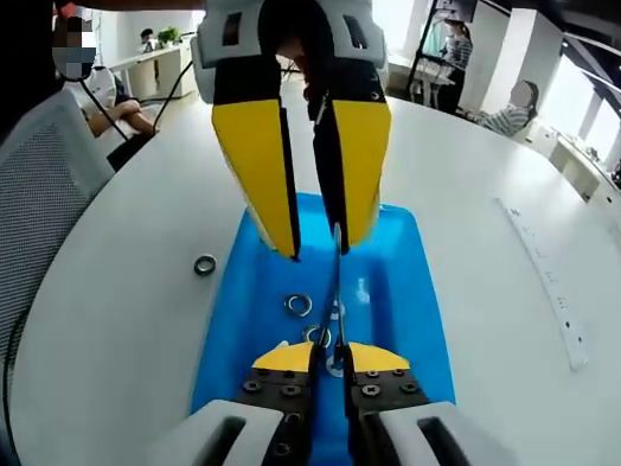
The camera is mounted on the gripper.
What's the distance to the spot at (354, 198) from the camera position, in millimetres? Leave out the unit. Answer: 73
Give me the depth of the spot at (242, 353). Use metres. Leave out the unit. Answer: 0.142
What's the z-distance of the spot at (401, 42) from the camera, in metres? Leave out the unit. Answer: 2.788
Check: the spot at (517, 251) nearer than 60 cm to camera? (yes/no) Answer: yes
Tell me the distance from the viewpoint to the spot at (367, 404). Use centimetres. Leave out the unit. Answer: 6.1
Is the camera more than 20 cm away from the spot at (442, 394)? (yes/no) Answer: no
